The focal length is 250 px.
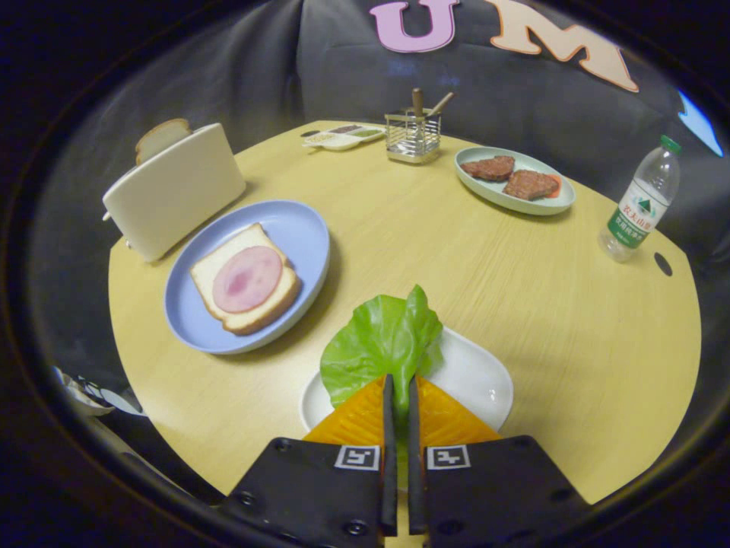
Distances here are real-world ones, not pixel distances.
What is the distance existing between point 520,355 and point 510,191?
0.265 m

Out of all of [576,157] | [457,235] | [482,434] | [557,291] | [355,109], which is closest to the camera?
[482,434]

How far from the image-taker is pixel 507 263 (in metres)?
0.246

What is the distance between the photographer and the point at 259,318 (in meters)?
0.206

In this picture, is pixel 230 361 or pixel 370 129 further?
pixel 370 129

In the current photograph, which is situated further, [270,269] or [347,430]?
[270,269]

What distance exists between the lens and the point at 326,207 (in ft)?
1.142

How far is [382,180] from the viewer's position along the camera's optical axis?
1.254 ft

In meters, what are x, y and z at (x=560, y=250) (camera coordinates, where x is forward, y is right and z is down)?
(0.246, 0.246, -0.038)

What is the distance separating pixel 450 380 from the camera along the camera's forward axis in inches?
6.75

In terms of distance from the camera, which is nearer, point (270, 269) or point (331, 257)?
point (270, 269)

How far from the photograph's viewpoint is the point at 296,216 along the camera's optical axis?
29.6 centimetres

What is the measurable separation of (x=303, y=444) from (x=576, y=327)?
0.265m

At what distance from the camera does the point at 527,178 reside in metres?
0.316

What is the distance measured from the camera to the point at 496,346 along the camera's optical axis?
19.1 cm

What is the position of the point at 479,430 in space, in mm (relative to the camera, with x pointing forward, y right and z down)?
(74, 43, 73)

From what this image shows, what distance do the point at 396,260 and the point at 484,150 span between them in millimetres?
338

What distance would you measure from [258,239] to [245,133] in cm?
80.1

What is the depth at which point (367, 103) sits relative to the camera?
639 mm

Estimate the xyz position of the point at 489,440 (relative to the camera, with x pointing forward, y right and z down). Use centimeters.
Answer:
(6.6, 4.4, 7.3)

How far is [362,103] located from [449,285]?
78.7 centimetres

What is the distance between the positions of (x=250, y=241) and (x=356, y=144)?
366 mm

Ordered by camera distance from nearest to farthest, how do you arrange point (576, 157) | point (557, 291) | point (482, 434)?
point (482, 434) → point (557, 291) → point (576, 157)
